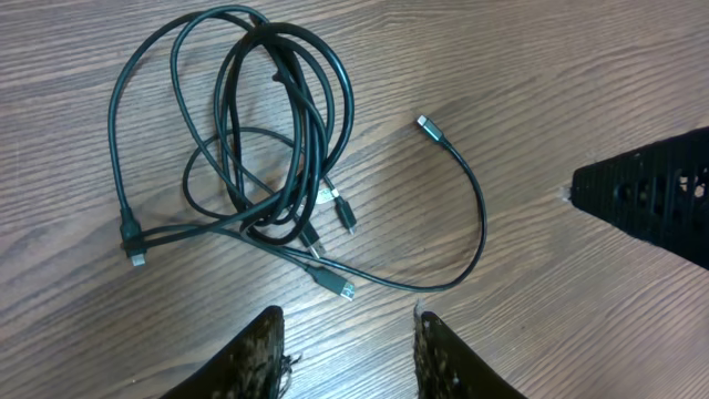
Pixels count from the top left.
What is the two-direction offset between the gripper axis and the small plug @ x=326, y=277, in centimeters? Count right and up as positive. (-2.4, -11.6)
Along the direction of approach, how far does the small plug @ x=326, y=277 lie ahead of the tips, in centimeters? 16.8
